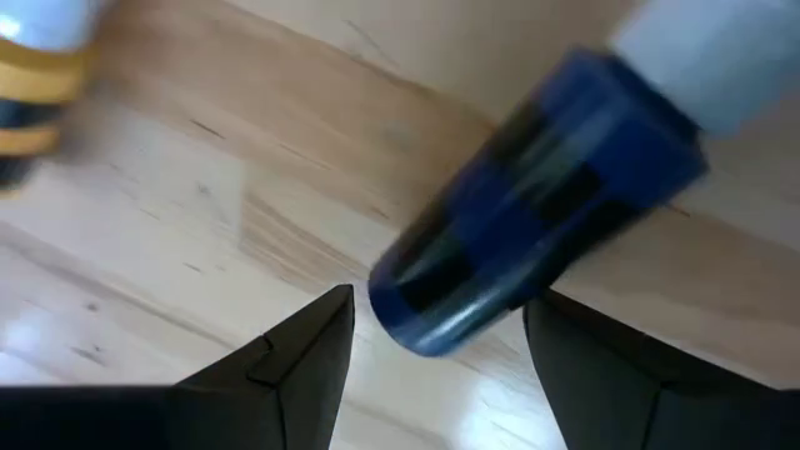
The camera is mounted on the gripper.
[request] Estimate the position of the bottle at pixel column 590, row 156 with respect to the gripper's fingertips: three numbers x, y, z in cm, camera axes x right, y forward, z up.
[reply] (2.3, -3.9, 3.2)
